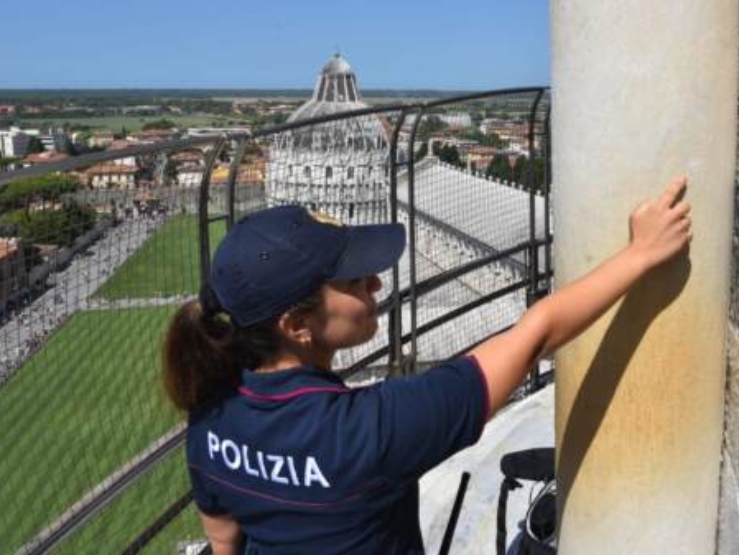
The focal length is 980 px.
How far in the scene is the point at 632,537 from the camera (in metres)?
2.34

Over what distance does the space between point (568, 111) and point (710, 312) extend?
546 millimetres

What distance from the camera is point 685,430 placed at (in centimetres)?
226

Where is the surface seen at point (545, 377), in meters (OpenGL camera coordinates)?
(1.24, -0.71, -6.84)

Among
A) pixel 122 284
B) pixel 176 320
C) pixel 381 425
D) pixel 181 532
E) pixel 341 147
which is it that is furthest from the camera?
pixel 181 532

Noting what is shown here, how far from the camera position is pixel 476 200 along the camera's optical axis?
624 cm

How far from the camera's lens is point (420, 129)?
5172mm

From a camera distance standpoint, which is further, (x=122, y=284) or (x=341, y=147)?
(x=341, y=147)

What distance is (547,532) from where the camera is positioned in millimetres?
3454

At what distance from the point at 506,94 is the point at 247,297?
3.99 m

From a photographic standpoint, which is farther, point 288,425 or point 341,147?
point 341,147

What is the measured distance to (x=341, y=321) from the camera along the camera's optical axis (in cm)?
189

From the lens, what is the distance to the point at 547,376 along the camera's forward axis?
6869 millimetres

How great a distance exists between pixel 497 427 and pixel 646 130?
3.27m

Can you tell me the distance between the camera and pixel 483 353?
1788 mm

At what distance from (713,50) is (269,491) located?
126cm

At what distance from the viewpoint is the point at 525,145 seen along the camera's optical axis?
6.34 metres

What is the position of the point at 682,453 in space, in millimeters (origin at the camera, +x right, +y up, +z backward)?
(734, -413, -2277)

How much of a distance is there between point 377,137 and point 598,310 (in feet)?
19.1

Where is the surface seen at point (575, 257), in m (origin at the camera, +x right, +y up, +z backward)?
(0.47, 0.05, -2.22)

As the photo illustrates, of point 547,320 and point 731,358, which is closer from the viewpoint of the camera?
point 547,320

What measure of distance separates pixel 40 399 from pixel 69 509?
2.00 feet

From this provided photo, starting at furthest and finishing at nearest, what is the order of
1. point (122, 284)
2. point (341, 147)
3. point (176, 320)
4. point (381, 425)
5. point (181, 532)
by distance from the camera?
1. point (181, 532)
2. point (341, 147)
3. point (122, 284)
4. point (176, 320)
5. point (381, 425)
